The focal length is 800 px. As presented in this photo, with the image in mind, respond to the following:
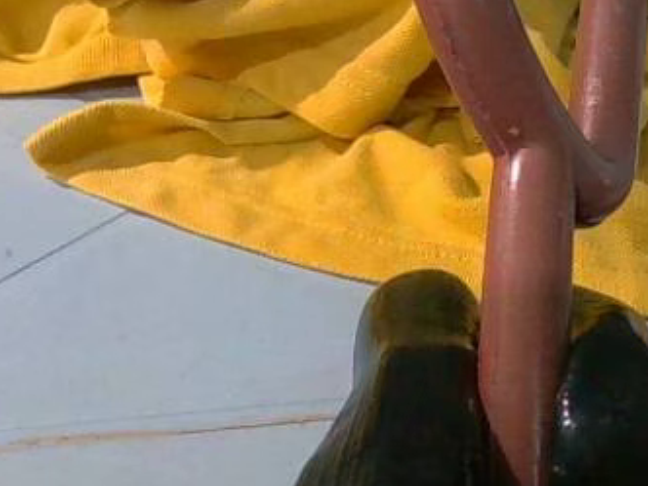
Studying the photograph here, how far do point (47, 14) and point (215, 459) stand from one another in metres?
0.214

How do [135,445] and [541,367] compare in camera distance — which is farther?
[135,445]

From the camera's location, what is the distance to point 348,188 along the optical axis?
206 millimetres

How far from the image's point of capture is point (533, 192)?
0.070 meters

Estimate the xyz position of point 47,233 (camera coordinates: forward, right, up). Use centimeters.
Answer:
(21.1, -6.9, 0.2)

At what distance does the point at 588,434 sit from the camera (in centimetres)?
6.0

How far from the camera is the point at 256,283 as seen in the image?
18.6 centimetres

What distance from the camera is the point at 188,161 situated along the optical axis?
8.91 inches

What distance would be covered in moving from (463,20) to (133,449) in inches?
4.22

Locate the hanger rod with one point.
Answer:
(526, 252)

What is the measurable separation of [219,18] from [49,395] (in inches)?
4.44

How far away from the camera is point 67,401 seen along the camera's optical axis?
15.9 cm

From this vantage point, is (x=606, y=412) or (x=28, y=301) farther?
(x=28, y=301)

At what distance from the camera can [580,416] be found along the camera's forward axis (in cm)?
6.2

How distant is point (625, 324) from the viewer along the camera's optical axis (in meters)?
0.072

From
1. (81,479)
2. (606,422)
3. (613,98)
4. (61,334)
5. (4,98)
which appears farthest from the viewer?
(4,98)

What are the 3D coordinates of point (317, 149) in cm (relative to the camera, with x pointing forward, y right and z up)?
(22.6, -0.1, 2.6)

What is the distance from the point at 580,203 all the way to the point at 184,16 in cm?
17.2
